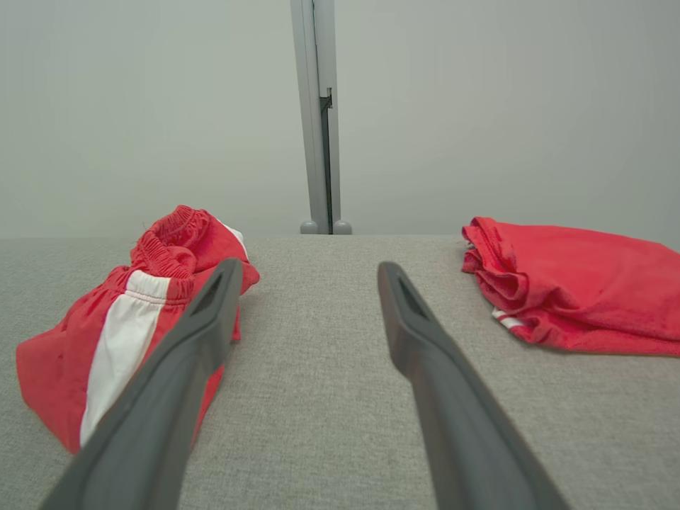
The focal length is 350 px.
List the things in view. Two red garments, gripper fingers, grey surface, pale wall, metal post
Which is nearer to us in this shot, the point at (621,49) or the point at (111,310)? point at (111,310)
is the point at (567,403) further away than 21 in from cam No
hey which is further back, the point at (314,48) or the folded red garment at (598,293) point at (314,48)
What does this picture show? Two red pieces of clothing with white trim lie on a grey surface in front of a pale wall, with two grey gripper fingers reaching in from the bottom.
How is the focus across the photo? Mostly sharp, with the gripper fingers blurry
